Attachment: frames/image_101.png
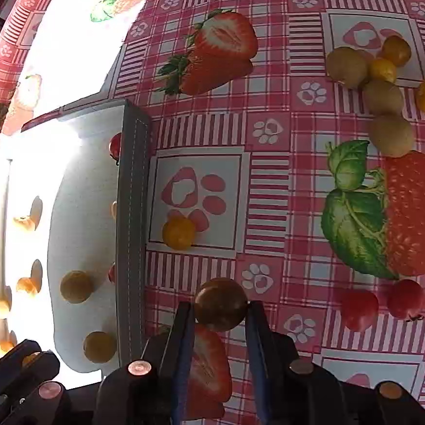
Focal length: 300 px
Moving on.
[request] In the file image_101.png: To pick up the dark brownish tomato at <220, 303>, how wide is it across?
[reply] around 22 mm
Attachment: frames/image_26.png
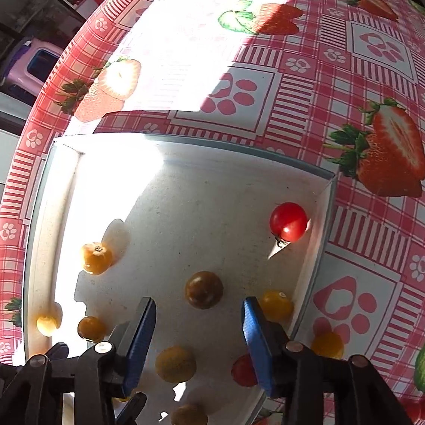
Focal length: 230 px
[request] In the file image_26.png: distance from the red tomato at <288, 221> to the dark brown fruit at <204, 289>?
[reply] around 60 mm
